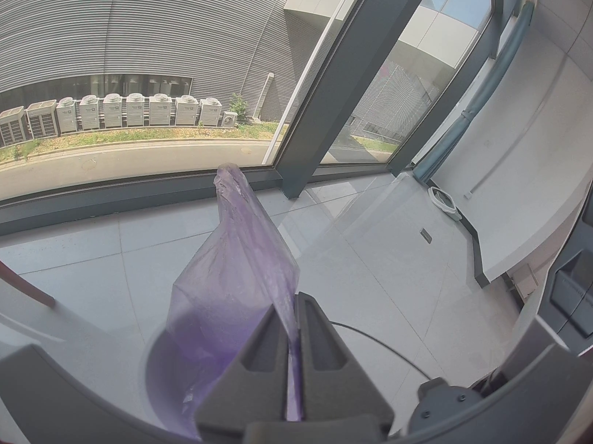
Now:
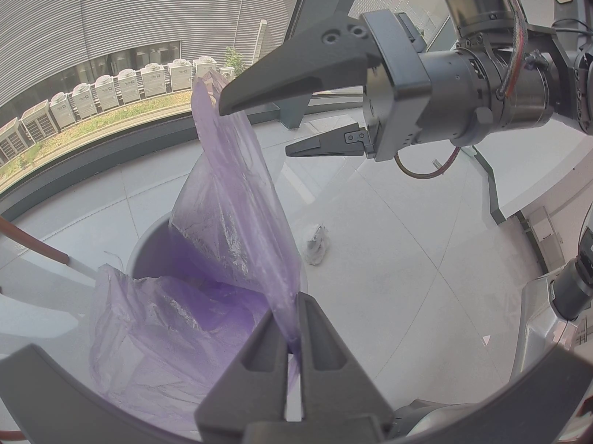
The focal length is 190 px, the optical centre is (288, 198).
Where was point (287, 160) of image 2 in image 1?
[286, 232]
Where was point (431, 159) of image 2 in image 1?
[419, 229]
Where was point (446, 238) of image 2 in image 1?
[431, 308]
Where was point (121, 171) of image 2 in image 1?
[119, 220]
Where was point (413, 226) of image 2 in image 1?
[400, 300]
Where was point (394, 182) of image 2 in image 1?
[384, 256]
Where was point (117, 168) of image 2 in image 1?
[115, 216]
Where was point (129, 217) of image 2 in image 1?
[123, 274]
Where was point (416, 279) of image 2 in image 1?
[401, 352]
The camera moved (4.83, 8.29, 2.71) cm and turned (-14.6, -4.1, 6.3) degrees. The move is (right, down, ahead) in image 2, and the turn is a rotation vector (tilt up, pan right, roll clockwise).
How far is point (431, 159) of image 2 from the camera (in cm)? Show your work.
Same point in image 1: (419, 229)
Lens distortion: too large to triangulate
Depth by eye ≈ 114.2 cm
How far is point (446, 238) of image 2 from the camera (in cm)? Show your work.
Same point in image 1: (431, 308)
Lens distortion: too large to triangulate
Depth by eye ≈ 74.6 cm
